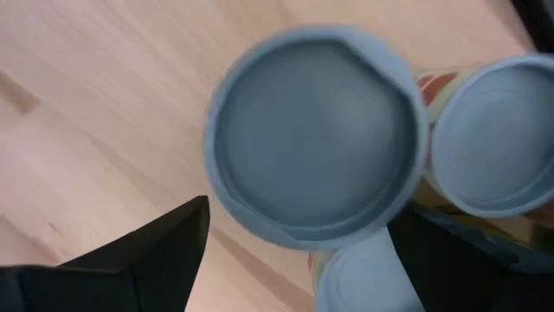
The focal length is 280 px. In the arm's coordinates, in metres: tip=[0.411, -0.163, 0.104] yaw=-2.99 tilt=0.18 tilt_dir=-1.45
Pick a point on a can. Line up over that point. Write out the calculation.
Can: at (316, 142)
Where the gripper would land: (302, 205)
Gap right in the image ≈ 0.003 m
Gap up in the image ≈ 0.027 m
Image right, in the arm's axes = (cos(yaw), sin(yaw)) = (cos(-2.99), sin(-2.99)) = (-0.989, -0.151)
Image up, in the arm's axes = (-sin(yaw), cos(yaw)) = (0.151, -0.989)
Move = gap right × image right + gap up × image up = 0.003 × (-0.989, -0.151) + 0.027 × (0.151, -0.989) = (0.001, -0.027) m
Target = tip + move = (0.411, -0.163) + (0.001, -0.027) = (0.412, -0.190) m
Distance to move = √(0.001² + (-0.027)²) = 0.027 m
Already lined up (within 0.02 m)? 0.027 ≥ 0.02, so no
